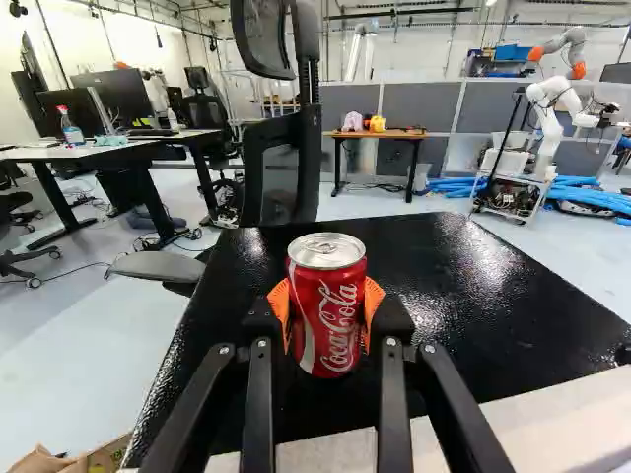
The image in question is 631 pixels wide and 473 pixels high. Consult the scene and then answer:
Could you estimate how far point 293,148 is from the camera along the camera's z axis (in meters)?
0.595

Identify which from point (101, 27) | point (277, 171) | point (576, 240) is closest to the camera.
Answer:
point (277, 171)

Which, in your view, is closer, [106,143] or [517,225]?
[106,143]

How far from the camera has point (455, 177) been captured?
291.5cm

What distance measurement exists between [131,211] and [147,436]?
3175 mm

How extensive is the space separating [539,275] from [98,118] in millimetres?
2384

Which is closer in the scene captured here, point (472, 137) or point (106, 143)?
point (106, 143)

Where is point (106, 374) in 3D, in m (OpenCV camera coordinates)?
(-0.951, 0.560, 1.008)

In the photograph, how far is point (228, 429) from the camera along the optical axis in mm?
179

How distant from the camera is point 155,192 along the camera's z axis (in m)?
1.694

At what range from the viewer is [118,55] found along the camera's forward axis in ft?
17.322

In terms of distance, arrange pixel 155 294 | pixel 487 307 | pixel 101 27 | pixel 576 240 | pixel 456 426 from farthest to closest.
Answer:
pixel 101 27
pixel 576 240
pixel 155 294
pixel 487 307
pixel 456 426

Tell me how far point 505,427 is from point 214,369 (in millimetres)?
200

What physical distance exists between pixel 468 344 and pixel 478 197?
2641 mm

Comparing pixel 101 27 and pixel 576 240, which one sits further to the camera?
pixel 101 27

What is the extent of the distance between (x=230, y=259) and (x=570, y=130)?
3.710m

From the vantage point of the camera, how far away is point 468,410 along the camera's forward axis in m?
0.093

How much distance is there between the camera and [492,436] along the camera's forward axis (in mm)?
84

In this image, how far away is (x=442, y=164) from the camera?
2925 mm

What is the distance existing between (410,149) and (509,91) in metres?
1.073

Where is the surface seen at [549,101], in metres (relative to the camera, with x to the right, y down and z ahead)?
(1.788, -1.162, 1.816)

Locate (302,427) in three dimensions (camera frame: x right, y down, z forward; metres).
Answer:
(-0.017, 0.135, 0.176)

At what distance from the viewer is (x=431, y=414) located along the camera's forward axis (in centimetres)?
11.1
